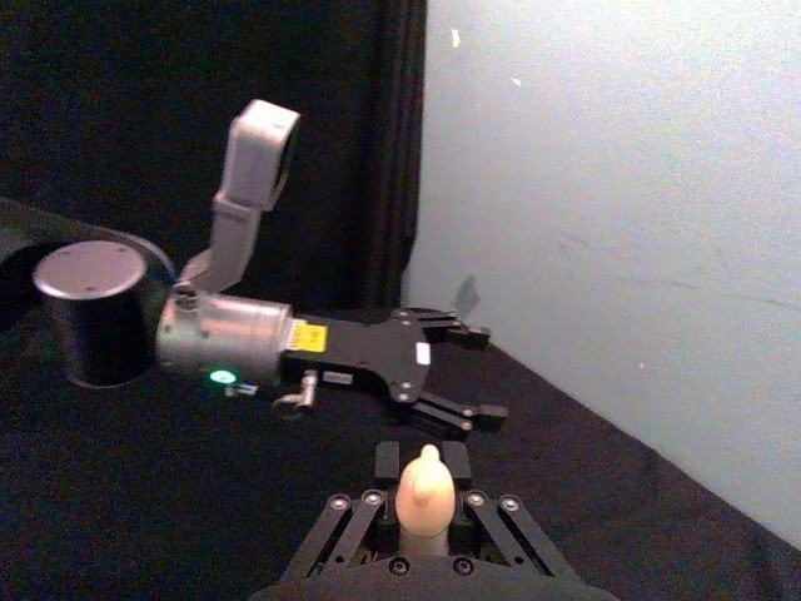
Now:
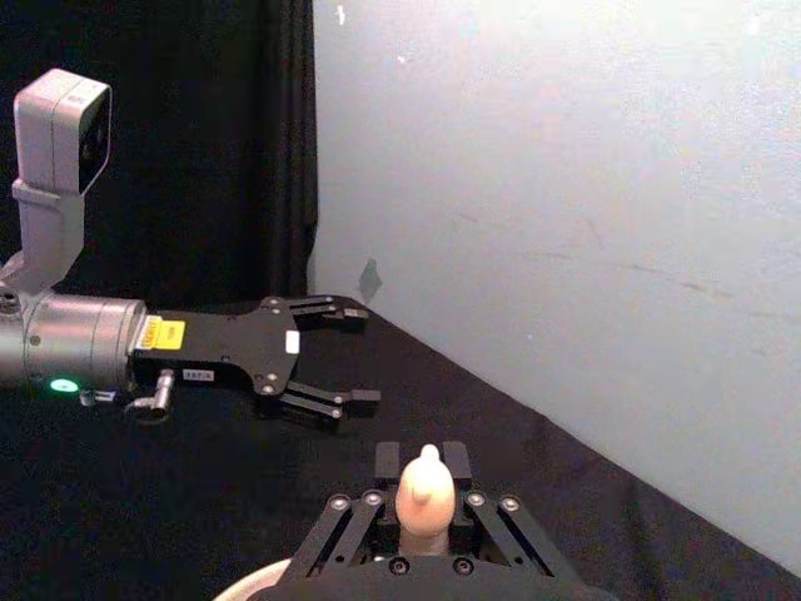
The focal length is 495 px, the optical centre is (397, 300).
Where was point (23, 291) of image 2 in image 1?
[204, 290]
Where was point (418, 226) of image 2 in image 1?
[523, 245]
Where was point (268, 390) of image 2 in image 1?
[403, 397]
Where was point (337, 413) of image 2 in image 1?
[467, 426]
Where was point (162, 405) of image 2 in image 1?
[308, 402]
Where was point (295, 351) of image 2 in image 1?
[426, 362]
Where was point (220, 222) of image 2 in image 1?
[325, 231]
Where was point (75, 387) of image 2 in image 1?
[233, 379]
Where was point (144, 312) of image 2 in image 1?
[291, 315]
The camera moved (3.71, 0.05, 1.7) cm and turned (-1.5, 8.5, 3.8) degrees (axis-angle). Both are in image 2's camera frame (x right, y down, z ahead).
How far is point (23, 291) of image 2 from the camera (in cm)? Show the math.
Match in image 1: (204, 290)
Lens distortion: small
Corrected for the turn = (204, 290) rotated by (1.5, -8.5, -3.8) degrees = (113, 292)
Parallax in x = 113 − 23 = 90 px
Pixels from centre = 113 − 397 = -284 px
Depth = (focal length × move right − pixels from centre × move ahead) ÷ parallax = (495 × 3.71 − (-284) × 1.7) ÷ 90 = (1836.45 − (-482.8)) ÷ 90 = 2319.25 ÷ 90 = 25.8 cm
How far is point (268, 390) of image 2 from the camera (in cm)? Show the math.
Match in image 1: (403, 397)
Lens distortion: small
Corrected for the turn = (403, 397) rotated by (1.5, -8.5, -3.8) degrees = (335, 386)
Parallax in x = 335 − 268 = 67 px
Pixels from centre = 335 − 397 = -62 px
Depth = (focal length × move right − pixels from centre × move ahead) ÷ parallax = (495 × 3.71 − (-62) × 1.7) ÷ 67 = (1836.45 − (-105.4)) ÷ 67 = 1941.85 ÷ 67 = 29.0 cm
